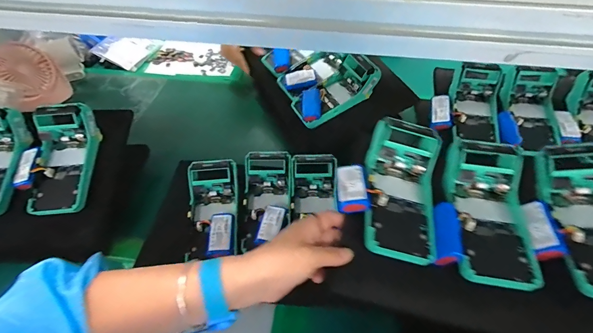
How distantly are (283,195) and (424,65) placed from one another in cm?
56.3

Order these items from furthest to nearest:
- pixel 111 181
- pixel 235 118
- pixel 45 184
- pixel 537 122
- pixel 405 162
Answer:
pixel 235 118 > pixel 537 122 > pixel 111 181 > pixel 45 184 > pixel 405 162

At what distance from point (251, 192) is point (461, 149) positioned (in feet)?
1.066

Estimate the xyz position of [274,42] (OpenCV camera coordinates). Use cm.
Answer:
(-1.7, -9.6, 24.5)

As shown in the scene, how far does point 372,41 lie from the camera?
9.35 inches

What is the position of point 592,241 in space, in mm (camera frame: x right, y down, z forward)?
(317, 80, 340)

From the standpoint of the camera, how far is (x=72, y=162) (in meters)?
0.504

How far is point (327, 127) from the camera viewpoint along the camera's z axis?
748 mm

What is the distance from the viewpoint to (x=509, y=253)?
0.344 metres

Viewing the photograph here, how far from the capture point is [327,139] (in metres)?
0.747

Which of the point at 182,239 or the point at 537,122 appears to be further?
the point at 537,122

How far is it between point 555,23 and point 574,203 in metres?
0.271

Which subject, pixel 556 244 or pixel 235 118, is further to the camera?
pixel 235 118

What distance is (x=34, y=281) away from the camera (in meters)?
0.277

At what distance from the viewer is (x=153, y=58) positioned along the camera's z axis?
0.872 metres

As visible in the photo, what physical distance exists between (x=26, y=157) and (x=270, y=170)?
1.217 feet

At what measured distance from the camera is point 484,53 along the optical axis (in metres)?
0.229

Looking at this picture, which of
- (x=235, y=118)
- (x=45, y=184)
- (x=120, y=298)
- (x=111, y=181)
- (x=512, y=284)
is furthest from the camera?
(x=235, y=118)

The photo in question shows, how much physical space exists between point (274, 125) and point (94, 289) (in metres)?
0.529

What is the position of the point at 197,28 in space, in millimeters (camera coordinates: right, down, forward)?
(-75, -105, 242)

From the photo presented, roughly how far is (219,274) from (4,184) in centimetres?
39.6

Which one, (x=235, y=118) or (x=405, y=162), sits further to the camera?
(x=235, y=118)

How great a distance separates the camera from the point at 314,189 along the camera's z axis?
54.2 cm
